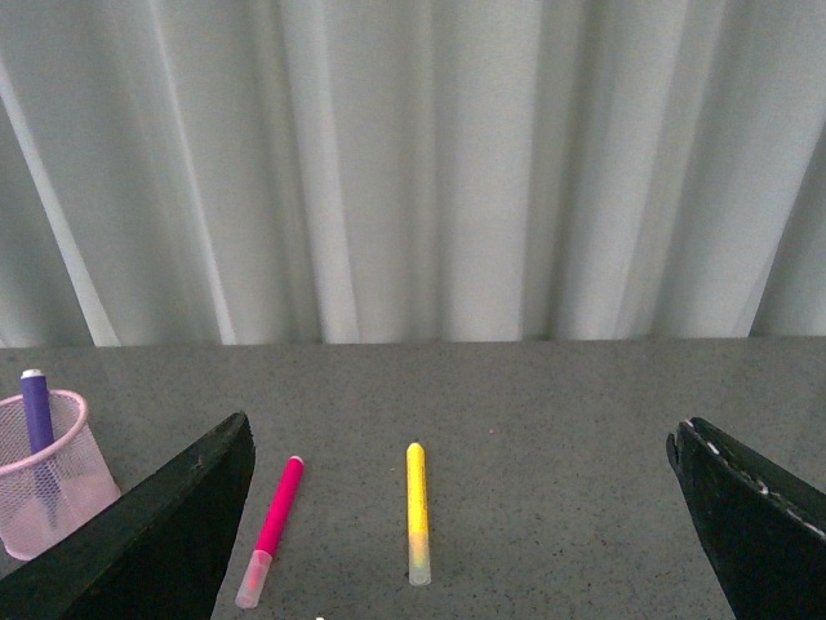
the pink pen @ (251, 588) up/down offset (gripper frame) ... 0.270 m down.
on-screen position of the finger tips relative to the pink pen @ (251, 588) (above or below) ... Above.
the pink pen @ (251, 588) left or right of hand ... Left.
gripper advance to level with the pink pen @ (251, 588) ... 0.135 m.
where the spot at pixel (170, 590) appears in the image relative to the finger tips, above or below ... Below.
